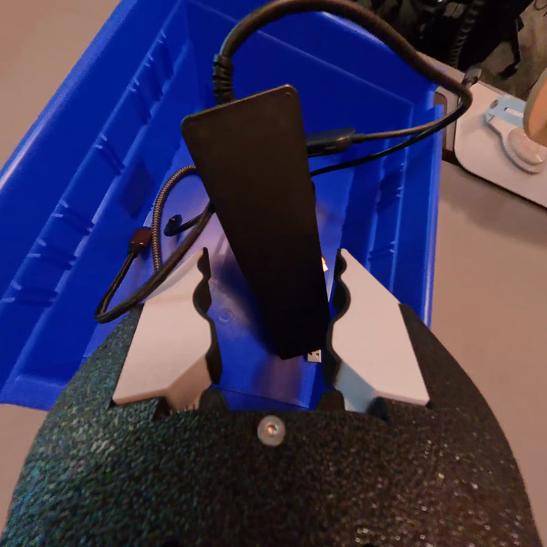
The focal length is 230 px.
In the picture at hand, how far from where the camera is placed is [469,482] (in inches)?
1.81

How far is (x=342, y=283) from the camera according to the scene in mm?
102

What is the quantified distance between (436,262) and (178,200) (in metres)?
0.29

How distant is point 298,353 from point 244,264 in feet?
0.29

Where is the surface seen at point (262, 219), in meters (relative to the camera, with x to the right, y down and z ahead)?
(-0.005, -0.026, 0.108)

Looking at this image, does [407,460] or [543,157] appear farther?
[543,157]

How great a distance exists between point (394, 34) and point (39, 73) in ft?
1.02

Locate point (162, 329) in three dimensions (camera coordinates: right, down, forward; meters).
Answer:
(-0.038, 0.019, 0.079)

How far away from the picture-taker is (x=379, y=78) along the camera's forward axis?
18.4 centimetres

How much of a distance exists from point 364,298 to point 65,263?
16.6 cm

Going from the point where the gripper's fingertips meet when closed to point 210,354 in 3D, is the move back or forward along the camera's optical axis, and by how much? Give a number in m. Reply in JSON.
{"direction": "back", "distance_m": 0.081}

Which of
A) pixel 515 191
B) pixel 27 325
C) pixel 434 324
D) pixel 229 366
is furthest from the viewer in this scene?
pixel 515 191

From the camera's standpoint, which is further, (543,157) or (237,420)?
(543,157)

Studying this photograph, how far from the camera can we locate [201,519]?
0.128 ft

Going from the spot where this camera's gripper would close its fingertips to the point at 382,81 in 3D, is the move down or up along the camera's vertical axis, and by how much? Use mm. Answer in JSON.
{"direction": "up", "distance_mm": 141}

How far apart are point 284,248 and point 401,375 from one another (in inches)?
2.94

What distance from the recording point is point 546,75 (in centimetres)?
17.8

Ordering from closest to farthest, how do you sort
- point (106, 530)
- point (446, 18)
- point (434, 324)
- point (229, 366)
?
point (106, 530) → point (229, 366) → point (434, 324) → point (446, 18)

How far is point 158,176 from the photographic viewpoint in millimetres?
204

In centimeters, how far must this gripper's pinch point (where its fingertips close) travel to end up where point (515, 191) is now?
37.9

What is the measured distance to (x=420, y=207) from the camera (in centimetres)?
15.3

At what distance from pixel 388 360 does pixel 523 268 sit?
360 mm

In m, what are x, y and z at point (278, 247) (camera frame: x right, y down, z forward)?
(0.003, -0.013, 0.118)

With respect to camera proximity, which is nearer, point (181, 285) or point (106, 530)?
point (106, 530)

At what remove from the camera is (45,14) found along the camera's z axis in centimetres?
22.9

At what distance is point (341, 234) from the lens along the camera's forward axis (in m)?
0.24

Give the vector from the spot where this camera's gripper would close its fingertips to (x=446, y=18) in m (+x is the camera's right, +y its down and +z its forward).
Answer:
(1.078, -1.580, 1.281)
